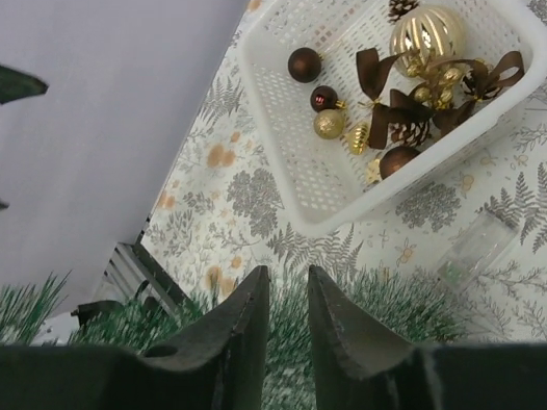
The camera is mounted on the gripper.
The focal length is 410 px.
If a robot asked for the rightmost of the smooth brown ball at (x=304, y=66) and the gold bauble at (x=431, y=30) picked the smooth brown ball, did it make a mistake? yes
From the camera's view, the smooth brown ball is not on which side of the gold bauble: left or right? right
